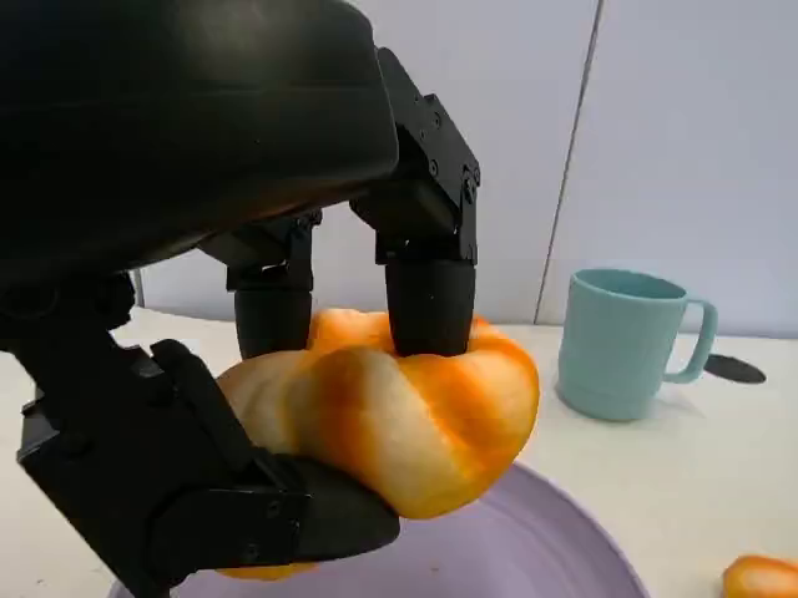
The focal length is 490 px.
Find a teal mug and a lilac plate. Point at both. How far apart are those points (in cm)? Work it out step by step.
Teal mug: pixel (625, 314), depth ≈ 33.3 cm
Lilac plate: pixel (521, 542), depth ≈ 23.6 cm
Difference in the image plane ≈ 14.3 cm
Depth difference = 33.3 - 23.6 = 9.7 cm
Total distance = sqrt(difference in the image plane^2 + depth difference^2) = sqrt(14.3^2 + 9.7^2) = 17.3 cm
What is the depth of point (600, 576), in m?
0.207
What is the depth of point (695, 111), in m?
0.442
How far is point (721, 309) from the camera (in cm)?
54.7
